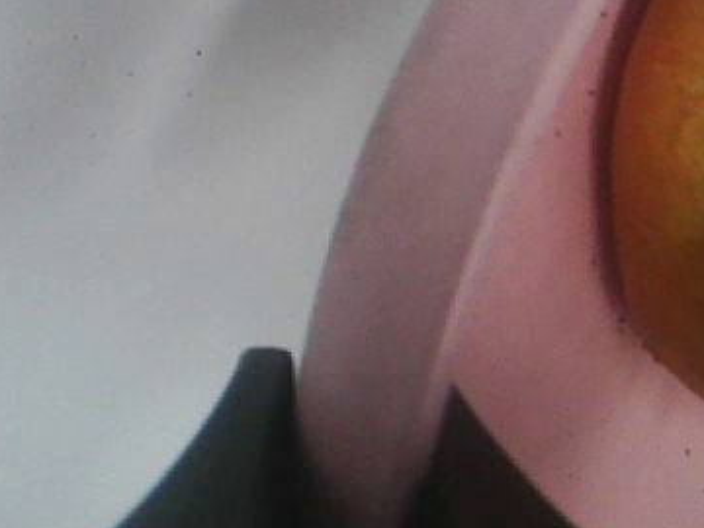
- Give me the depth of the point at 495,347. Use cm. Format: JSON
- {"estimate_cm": 13.6}
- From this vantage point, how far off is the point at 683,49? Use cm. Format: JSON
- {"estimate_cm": 12.5}
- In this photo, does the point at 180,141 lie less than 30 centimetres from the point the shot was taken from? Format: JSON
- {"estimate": true}
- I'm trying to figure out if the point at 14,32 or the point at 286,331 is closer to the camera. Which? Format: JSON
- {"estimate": "point at 14,32"}
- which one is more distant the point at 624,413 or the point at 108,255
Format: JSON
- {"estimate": "point at 108,255"}
